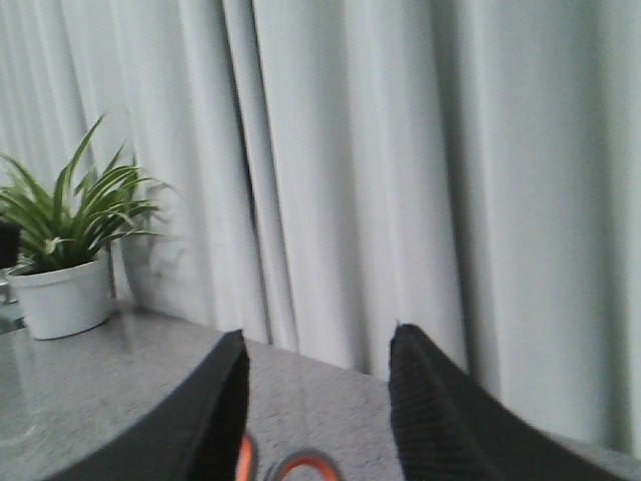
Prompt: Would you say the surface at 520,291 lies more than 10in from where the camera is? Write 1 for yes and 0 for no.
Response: 1

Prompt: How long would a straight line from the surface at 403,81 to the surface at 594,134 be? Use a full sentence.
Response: Measured point to point, the surface at 403,81 and the surface at 594,134 are 186mm apart.

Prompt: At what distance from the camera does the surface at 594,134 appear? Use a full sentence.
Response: The range from the camera to the surface at 594,134 is 430mm.

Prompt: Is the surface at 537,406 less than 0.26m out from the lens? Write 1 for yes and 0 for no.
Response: 0

